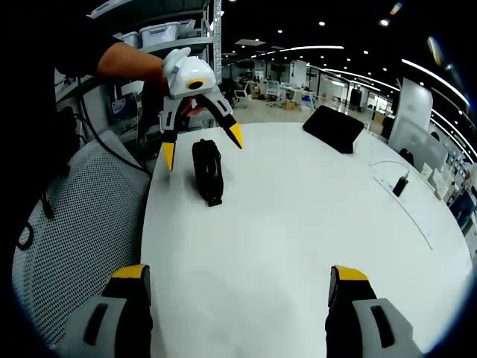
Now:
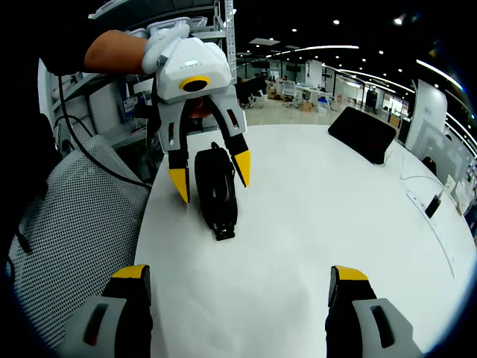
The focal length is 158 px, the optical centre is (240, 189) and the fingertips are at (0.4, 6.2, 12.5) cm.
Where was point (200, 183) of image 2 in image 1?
[196, 164]
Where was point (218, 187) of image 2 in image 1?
[209, 165]
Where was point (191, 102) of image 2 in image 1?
[185, 100]
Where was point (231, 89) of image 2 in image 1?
[216, 89]
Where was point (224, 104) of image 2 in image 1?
[214, 97]
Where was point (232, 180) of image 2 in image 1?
[219, 162]
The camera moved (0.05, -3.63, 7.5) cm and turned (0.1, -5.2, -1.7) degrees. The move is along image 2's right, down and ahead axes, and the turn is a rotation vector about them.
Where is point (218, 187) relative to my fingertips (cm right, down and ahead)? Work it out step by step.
Match in image 1: (209, 165)
Lens distortion: small
Without the rotation = (209, 165) rotated by (-0.1, 5.2, 1.7) degrees = (224, 165)
Disparity in y = 165 - 187 = -22 px
Pixels from centre = 165 - 189 = -24 px
Depth = (focal length * move down - pixels from centre * move ahead) / disparity = (158 * (-3.63) - (-24) * 7.5) / (-22) = (-573.54 - (-180)) / (-22) = -393.54 / (-22) = 17.9 cm
Right of the camera = (x - centre x) * depth / focal length = (218 - 240) * 17.9 / 158 = -2.5 cm
Down from the camera = (y - centre y) * depth / focal length = (187 - 189) * 17.9 / 158 = -0.2 cm
Offset = (right, down, depth) - fingertips = (-2.5, -0.2, 17.9) - (0.4, 6.2, 12.5) = (-2.9, -6.4, 5.4) cm
Would the fingertips close on that exact spot? no
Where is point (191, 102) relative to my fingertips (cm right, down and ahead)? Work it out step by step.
Match in image 1: (185, 100)
Lens distortion: too large to triangulate
Depth by eye: about 16.8 cm
Right of the camera: about -6.1 cm
Down from the camera: about -10.8 cm
Offset = (right, down, depth) - fingertips = (-6.1, -10.8, 16.8) - (0.4, 6.2, 12.5) = (-6.5, -17.0, 4.3) cm
Would the fingertips close on that exact spot? no
